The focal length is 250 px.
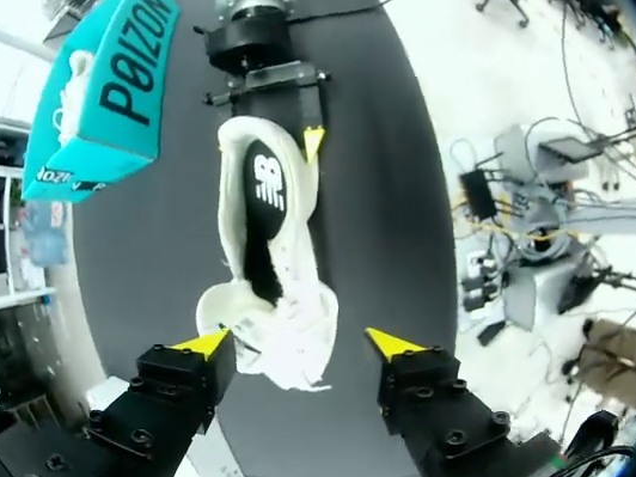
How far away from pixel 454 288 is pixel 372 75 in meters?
0.290

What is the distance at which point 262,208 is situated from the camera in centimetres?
26.5

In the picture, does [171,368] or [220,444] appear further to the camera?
[220,444]

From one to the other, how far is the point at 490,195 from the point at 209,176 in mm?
986

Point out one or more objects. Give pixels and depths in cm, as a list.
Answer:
- dark insole (265, 182): 26.0 cm

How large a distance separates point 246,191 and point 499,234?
98.7 cm

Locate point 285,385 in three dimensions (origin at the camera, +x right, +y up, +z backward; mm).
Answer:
(-35, -167, -251)

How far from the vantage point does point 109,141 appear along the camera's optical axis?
22.2cm

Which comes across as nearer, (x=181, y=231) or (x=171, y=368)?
(x=171, y=368)

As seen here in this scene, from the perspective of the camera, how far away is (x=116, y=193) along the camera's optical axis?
33.9cm

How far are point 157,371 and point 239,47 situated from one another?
0.234 m

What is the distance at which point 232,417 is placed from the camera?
0.322 meters

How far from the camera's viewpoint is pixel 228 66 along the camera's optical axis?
0.199 m

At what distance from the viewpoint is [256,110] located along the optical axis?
0.299 m

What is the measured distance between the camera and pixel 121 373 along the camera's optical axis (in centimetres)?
35.9

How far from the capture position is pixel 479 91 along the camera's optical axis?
3.034 ft

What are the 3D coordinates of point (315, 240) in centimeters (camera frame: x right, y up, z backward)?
(-0.3, -0.3, -29.5)

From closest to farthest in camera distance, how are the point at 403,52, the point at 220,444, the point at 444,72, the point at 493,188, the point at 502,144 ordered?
the point at 403,52 → the point at 220,444 → the point at 502,144 → the point at 493,188 → the point at 444,72
